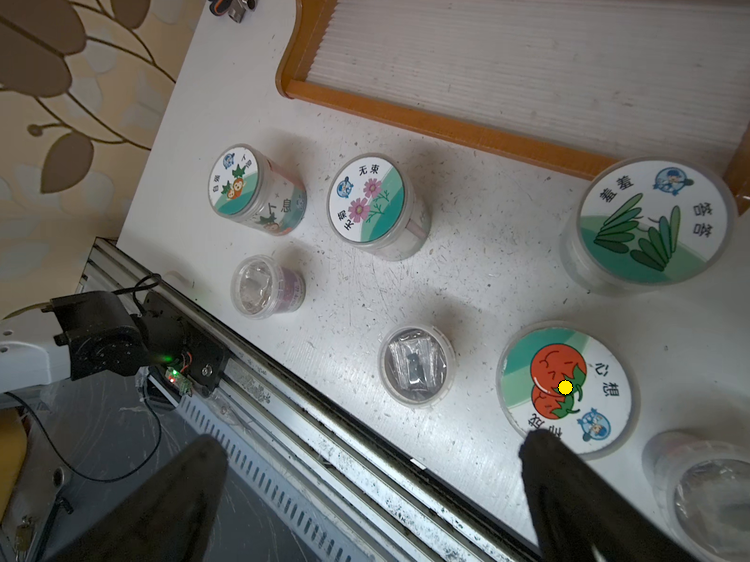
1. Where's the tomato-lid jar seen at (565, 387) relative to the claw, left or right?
right
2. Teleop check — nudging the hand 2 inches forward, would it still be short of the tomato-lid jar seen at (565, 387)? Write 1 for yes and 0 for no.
1
